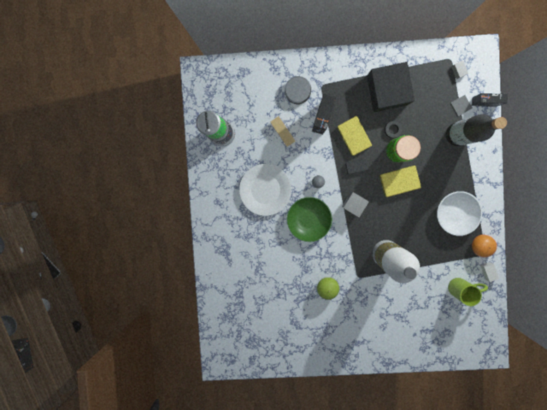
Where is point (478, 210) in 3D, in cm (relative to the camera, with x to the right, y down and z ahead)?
(64.4, 1.7, 143.1)

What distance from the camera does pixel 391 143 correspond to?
1.390 metres

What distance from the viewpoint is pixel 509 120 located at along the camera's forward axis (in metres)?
1.826

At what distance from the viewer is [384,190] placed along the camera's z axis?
1447 millimetres

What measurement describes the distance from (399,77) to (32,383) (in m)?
1.884

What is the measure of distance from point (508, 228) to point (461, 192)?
24.66 inches

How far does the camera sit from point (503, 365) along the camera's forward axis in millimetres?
1491

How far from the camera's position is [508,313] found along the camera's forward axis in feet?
6.331

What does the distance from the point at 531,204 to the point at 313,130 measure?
36.01 inches

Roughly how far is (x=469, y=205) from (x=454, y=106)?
0.319 meters

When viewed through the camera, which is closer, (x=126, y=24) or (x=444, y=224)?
(x=444, y=224)

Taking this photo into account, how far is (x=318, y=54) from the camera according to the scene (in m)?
1.456

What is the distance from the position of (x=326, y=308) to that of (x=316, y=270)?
13.2cm

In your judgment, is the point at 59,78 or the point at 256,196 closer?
the point at 256,196

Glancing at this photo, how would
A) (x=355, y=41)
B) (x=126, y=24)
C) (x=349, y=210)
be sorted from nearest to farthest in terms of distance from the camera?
(x=349, y=210) < (x=355, y=41) < (x=126, y=24)

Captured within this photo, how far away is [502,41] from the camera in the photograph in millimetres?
2186

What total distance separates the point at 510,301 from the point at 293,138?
3.965ft

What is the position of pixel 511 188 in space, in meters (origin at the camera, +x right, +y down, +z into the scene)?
(0.966, -0.068, 1.844)

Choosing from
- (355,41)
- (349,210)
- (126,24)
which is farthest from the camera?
(126,24)

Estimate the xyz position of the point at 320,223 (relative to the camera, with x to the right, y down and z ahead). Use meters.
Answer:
(0.155, 0.060, 1.482)

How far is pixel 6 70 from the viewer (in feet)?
7.511

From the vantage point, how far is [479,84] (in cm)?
144.1
